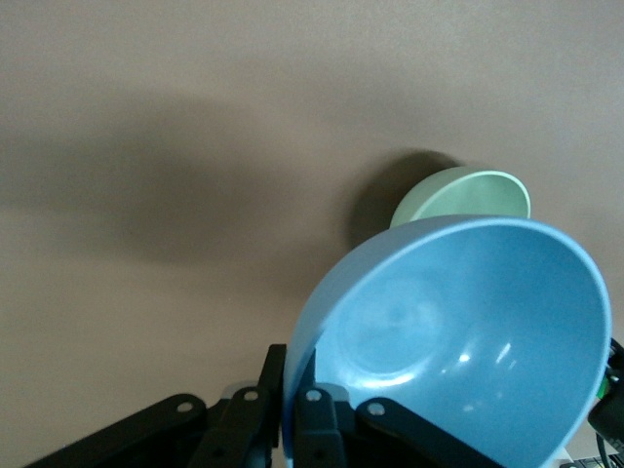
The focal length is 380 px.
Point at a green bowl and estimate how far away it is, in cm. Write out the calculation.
Pixel: (463, 195)
Endpoints: (402, 198), (525, 190)
Apparent size = √((525 − 402)² + (198 − 190)²) = 123 px
True size ≈ 10.1 cm
Depth = focal length × true size / apparent size = 380 × 10.1 / 123 = 31.2 cm
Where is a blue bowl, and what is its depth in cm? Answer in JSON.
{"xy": [458, 331], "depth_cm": 20.1}
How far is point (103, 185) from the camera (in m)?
0.275
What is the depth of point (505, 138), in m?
0.347
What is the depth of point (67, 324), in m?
0.332
